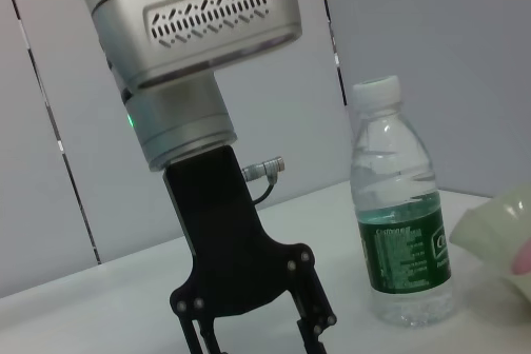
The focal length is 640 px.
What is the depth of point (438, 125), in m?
0.75
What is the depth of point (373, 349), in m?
0.45
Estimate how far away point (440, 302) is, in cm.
46.1
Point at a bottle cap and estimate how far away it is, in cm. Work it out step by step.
Location: (376, 94)
Edges: (354, 100), (399, 90)
Apparent span = sqrt((399 - 354)^2 + (100 - 90)^2) = 46 px
Actual span: about 3.1 cm
Distance from the camera = focal length * actual span / apparent span = 640 * 3.1 / 46 = 43.1 cm
